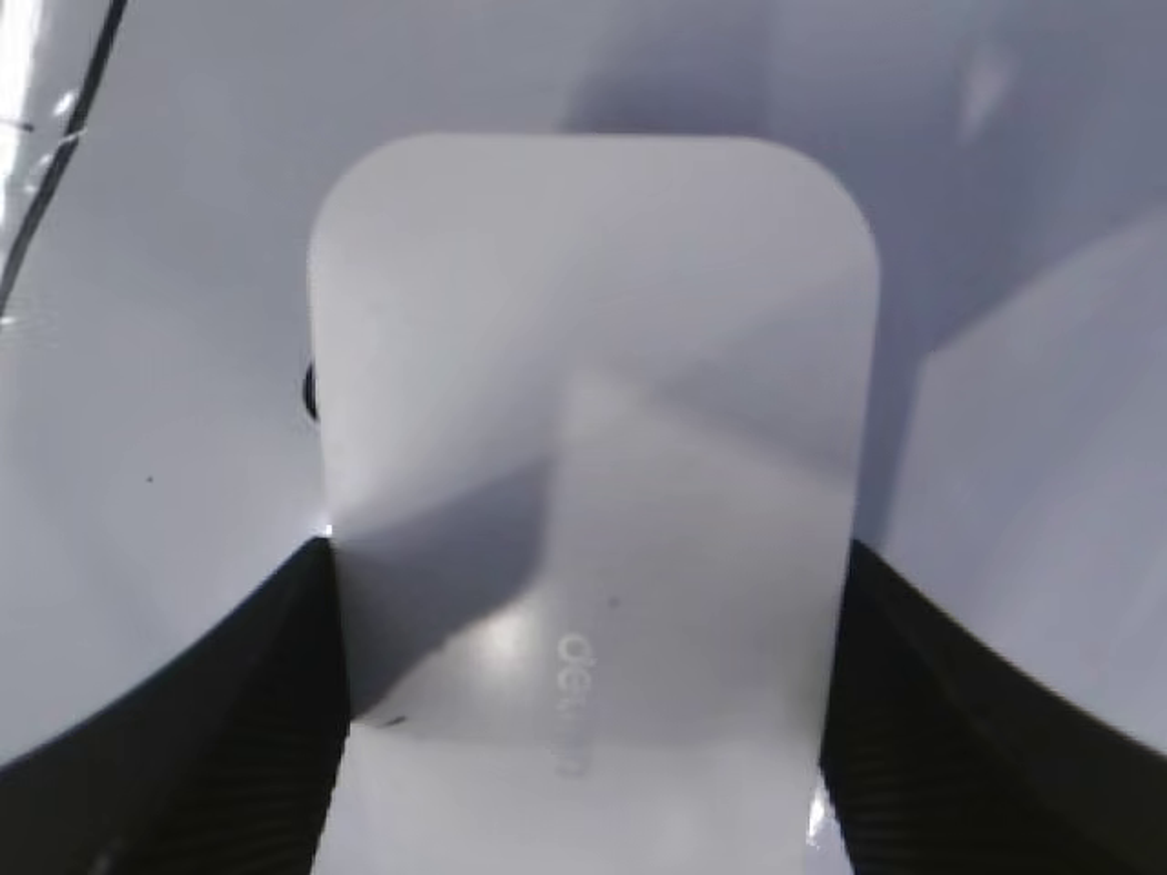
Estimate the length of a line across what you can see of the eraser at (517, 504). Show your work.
Actual size ~ 6.0 cm
Edge pixels: (327, 504), (852, 504)
Size in pixels = 852 - 327 = 525 px
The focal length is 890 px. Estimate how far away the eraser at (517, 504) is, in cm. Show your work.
Depth = focal length * actual size / size in pixels = 890 * 6.0 / 525 = 10.2 cm
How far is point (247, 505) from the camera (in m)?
0.191
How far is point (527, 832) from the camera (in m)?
0.118
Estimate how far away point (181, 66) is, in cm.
15.5
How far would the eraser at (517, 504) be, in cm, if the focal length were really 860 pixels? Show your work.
Depth = focal length * actual size / size in pixels = 860 * 6.0 / 525 = 9.8 cm
